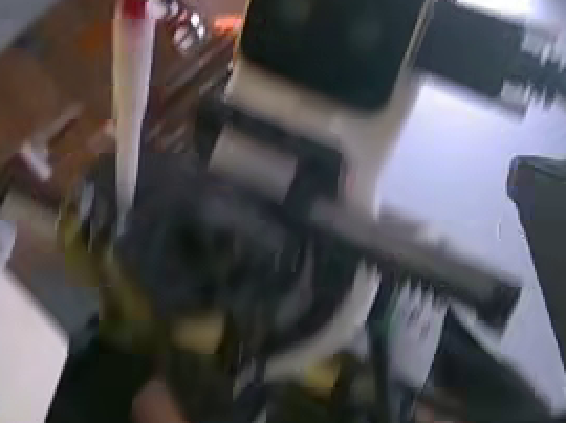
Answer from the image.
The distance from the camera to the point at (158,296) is 18.0cm.
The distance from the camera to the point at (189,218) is 18.0cm.
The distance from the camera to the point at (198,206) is 18.2cm.
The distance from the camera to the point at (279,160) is 19.3cm.
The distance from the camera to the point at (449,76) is 19.8cm.
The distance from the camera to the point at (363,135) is 20.0cm.
